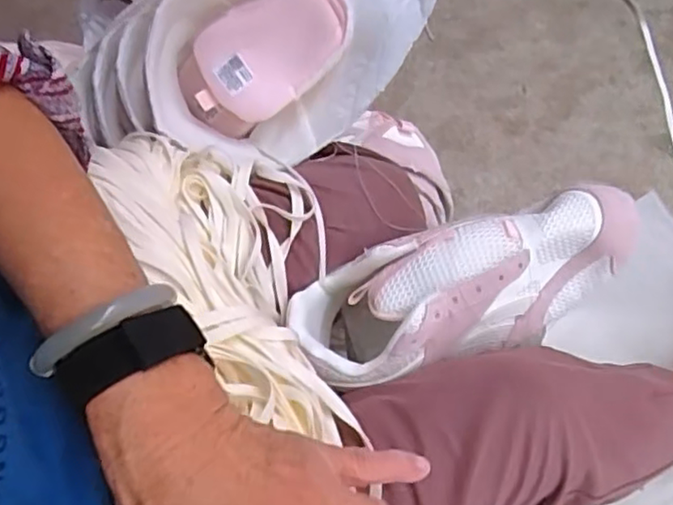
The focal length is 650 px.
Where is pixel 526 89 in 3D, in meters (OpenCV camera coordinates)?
(0.274, -0.234, 0.918)

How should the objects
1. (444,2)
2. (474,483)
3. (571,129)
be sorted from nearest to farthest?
1. (474,483)
2. (571,129)
3. (444,2)

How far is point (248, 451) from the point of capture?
0.281 metres

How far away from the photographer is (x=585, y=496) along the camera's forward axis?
438 mm

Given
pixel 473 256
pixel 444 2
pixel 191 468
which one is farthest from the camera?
pixel 444 2

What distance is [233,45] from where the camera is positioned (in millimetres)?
501

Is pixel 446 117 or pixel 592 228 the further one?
pixel 446 117

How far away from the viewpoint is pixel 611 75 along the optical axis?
95.1 centimetres

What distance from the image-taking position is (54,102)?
0.315m

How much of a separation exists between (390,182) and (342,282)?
0.088 m

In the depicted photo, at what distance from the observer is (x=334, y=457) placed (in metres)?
0.305

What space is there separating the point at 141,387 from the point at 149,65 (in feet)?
0.949

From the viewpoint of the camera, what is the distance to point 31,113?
12.12 inches

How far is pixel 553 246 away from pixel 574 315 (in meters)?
0.357

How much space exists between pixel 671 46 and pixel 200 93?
78.6 centimetres

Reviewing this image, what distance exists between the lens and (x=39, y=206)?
0.942 feet

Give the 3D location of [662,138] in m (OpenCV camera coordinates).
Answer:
(0.454, -0.159, 0.885)

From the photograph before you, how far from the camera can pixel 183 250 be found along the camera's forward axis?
0.409 m

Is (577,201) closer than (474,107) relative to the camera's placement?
Yes

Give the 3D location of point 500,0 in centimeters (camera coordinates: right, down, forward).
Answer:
(26.7, -40.8, 103.1)

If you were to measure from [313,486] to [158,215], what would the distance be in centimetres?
20.9

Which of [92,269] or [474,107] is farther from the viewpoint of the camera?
[474,107]

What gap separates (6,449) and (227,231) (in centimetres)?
20.0
